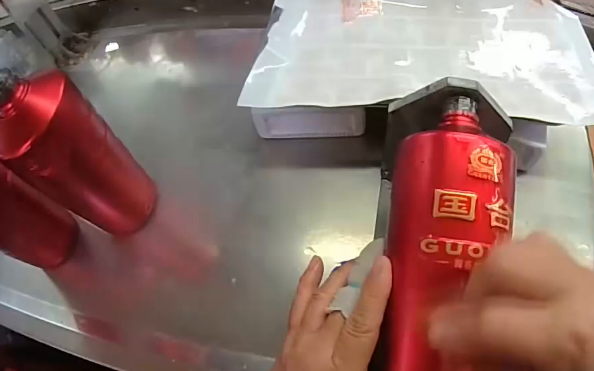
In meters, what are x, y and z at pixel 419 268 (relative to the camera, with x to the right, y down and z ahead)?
(0.071, 0.049, 0.234)

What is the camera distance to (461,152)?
0.234 meters

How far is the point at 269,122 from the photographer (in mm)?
405

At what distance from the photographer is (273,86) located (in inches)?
14.36

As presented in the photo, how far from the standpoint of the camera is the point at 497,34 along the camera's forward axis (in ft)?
1.225

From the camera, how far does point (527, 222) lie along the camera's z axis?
350 millimetres

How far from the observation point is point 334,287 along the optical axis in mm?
271

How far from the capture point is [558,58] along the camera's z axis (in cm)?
34.6

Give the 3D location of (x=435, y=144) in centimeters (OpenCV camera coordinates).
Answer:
(8.8, -2.8, 25.8)

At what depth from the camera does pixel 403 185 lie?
0.264m

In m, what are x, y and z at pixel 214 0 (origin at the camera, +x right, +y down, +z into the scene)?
(-0.123, -0.260, 0.539)

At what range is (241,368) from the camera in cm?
32.7
